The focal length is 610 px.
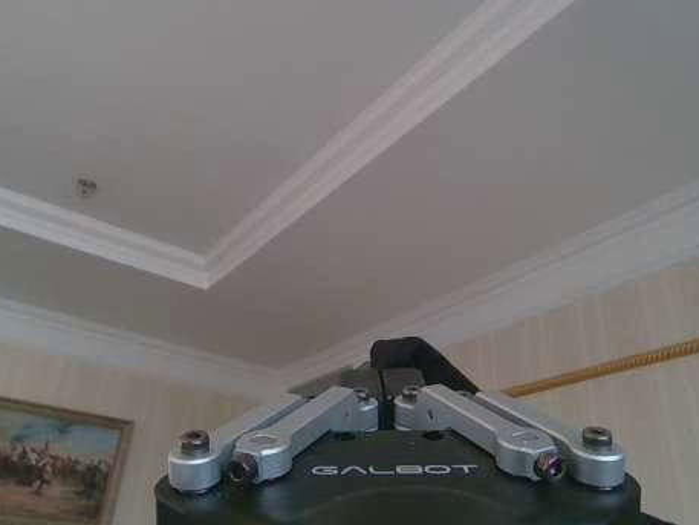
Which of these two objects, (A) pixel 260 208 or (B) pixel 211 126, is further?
(A) pixel 260 208

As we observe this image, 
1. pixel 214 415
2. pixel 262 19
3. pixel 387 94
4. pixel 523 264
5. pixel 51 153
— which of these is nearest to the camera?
pixel 262 19

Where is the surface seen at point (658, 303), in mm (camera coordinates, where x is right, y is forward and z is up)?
(1062, 2079, -141)

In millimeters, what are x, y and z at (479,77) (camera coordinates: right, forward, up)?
(362, 1665, 518)

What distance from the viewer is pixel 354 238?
8.179ft

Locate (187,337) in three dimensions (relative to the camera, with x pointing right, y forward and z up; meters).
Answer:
(-0.982, 3.644, -0.451)

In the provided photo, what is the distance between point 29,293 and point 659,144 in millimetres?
3015

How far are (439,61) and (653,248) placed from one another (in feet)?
3.491

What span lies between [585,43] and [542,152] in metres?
0.449

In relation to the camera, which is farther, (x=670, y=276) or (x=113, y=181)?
(x=113, y=181)

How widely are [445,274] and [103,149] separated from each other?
1529 mm

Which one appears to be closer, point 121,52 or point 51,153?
point 121,52

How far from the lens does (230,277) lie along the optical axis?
2876 millimetres

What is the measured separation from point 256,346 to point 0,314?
142.9cm

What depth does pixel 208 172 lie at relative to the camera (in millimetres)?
2333

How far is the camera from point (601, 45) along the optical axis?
1545 mm

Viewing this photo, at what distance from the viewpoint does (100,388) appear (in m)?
3.466

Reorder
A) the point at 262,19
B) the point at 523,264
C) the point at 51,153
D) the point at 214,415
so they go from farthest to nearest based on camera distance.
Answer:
the point at 214,415 → the point at 523,264 → the point at 51,153 → the point at 262,19

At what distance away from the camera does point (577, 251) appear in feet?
7.905

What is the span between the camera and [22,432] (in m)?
3.151

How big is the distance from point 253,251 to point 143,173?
1.871 feet

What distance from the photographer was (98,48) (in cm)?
179.4

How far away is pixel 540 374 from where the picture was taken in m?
2.399
